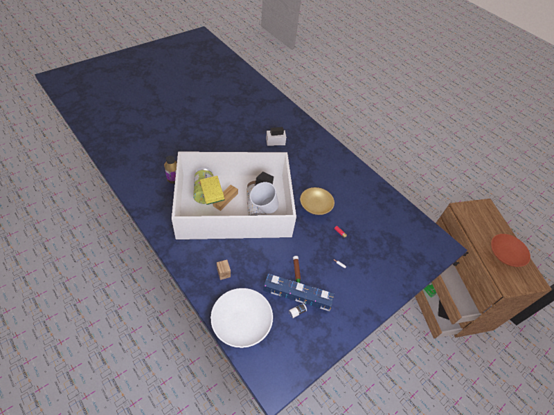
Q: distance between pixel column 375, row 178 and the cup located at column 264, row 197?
51 cm

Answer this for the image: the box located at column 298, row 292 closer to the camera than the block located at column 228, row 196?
yes

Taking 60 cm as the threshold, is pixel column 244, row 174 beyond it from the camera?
yes

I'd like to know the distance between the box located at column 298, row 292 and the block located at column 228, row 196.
44 cm

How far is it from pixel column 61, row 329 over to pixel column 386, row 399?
163 cm

